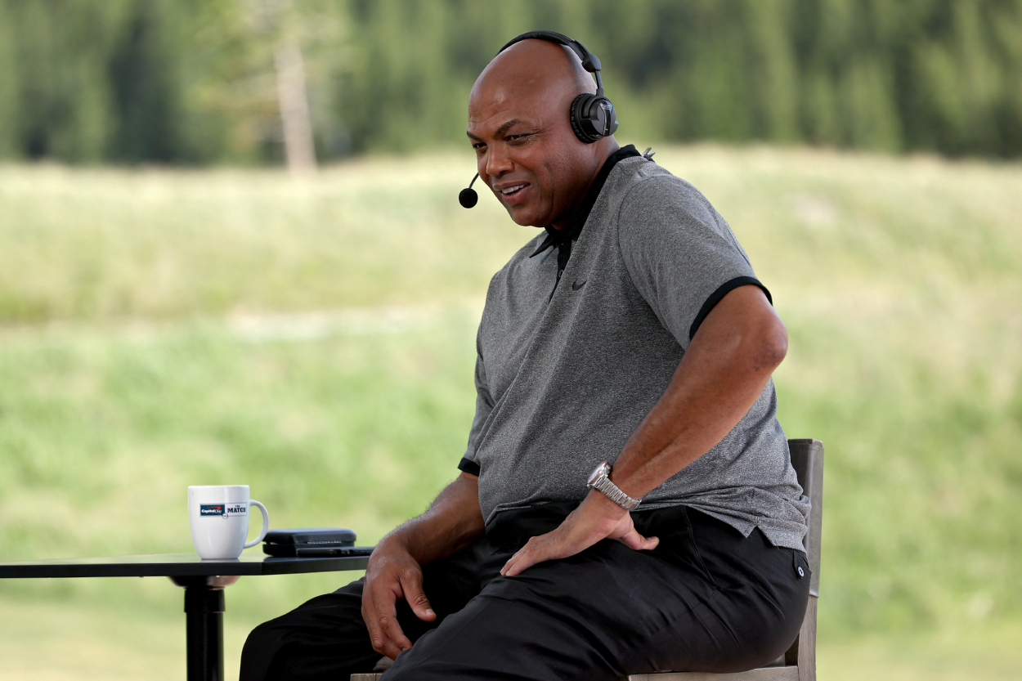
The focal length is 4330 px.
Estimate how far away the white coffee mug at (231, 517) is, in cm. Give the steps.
Endpoints: (189, 521), (268, 521)
Actual size ≈ 10.9 cm
Size in pixels = 268 - 189 = 79 px
Depth = focal length × actual size / size in pixels = 4330 × 10.9 / 79 = 597.4 cm
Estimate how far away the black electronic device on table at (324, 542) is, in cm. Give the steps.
Endpoints: (263, 548), (373, 548)
Actual size ≈ 15.3 cm
Size in pixels = 373 - 263 = 110 px
Depth = focal length × actual size / size in pixels = 4330 × 15.3 / 110 = 602.3 cm
